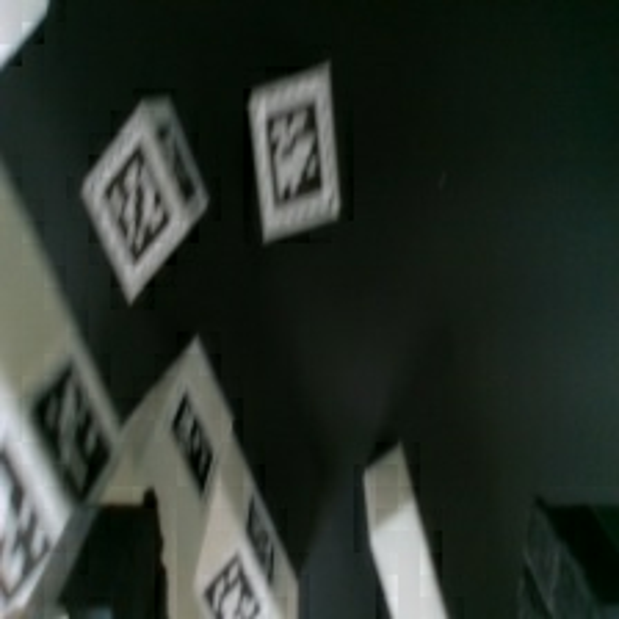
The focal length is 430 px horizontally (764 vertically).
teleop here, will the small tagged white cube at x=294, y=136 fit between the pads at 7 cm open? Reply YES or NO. YES
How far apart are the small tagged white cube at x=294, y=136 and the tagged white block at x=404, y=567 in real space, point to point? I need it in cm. 11.7 cm
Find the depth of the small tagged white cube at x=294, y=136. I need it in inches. 6.6 in
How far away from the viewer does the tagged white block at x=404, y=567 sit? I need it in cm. 19.6 cm
